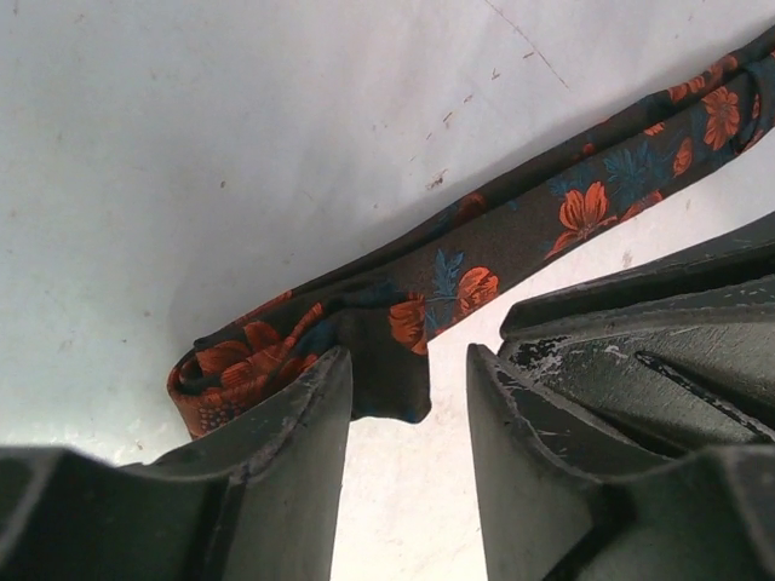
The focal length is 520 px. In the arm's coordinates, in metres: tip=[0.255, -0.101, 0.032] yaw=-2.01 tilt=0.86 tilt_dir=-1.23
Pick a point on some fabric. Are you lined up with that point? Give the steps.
Fabric: pixel (378, 305)
Spot straight below the gripper: (397, 351)
Gap right in the picture ≈ -0.001 m
Gap up in the picture ≈ 0.013 m
Picture right, in the arm's axes = (cos(yaw), sin(yaw)) = (cos(-2.01), sin(-2.01)) = (-0.425, -0.905)
Picture up, in the arm's axes = (-sin(yaw), cos(yaw)) = (0.905, -0.425)
Move = gap right × picture right + gap up × picture up = -0.001 × (-0.425, -0.905) + 0.013 × (0.905, -0.425) = (0.012, -0.005) m
Target = tip + move = (0.255, -0.101) + (0.012, -0.005) = (0.267, -0.106) m
Distance to move = √(0.012² + (-0.005)²) = 0.013 m
Lined up (within 0.02 m)? 0.013 < 0.02, so yes
